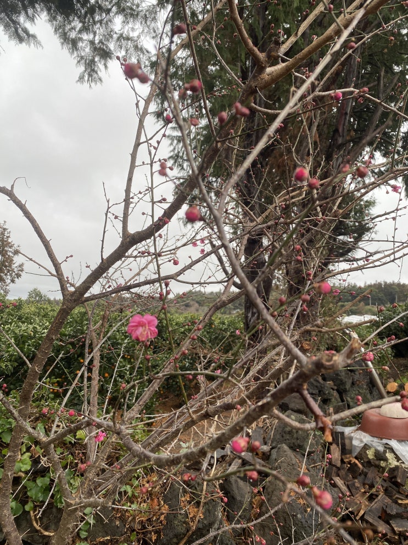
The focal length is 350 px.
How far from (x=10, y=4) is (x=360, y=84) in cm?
652

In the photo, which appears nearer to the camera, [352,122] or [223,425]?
[223,425]

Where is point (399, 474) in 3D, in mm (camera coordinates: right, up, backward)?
(1972, -2038, -3484)

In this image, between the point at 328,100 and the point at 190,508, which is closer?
the point at 190,508

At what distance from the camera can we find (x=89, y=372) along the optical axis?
15.7ft

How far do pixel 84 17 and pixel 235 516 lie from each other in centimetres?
752

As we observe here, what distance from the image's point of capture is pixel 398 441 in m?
3.80

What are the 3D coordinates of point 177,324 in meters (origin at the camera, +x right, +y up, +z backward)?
(-0.55, -1.05, -7.06)

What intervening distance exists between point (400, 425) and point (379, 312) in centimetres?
150

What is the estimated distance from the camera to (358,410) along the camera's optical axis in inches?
34.7

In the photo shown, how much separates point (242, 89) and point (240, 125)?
20cm

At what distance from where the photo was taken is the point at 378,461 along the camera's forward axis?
369 cm

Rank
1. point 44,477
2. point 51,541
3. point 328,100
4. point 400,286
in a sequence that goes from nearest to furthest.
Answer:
point 51,541 → point 44,477 → point 328,100 → point 400,286

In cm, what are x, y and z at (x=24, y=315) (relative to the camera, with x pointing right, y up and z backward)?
(-292, -70, -562)

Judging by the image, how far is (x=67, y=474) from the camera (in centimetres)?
258

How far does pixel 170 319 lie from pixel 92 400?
15.2ft

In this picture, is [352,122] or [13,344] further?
[352,122]

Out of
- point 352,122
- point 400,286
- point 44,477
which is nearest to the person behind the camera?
point 44,477

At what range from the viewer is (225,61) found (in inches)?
207

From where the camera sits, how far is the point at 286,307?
2244 mm

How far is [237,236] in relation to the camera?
2316 millimetres

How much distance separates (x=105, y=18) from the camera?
5.88 m

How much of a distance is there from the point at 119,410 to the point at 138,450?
13.0 ft
